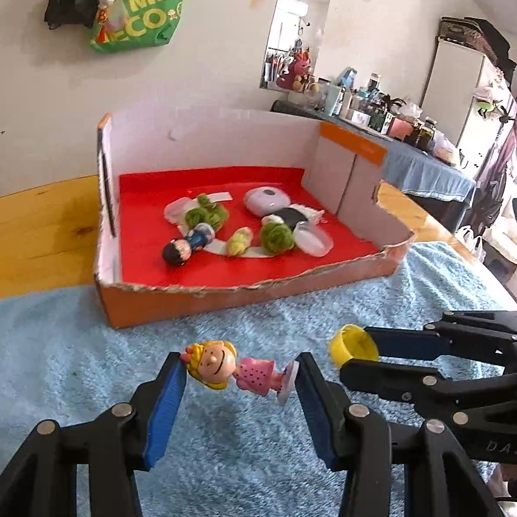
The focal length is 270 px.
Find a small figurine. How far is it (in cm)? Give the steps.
Pixel: (211, 363)
Opposite edges: (180, 356), (294, 383)
Size in the image = √((294 − 180)² + (383 − 356)²) = 117 px
Physical size ≈ 4.9 cm
Distance = focal length × physical size / size in the image = 270 × 4.9 / 117 = 11.3 cm
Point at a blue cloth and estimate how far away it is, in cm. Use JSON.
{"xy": [240, 482], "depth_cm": 11.7}
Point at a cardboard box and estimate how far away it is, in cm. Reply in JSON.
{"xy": [142, 144], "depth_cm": 26.5}
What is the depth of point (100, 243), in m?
0.159
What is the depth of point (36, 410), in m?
0.119
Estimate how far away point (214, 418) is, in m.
0.142
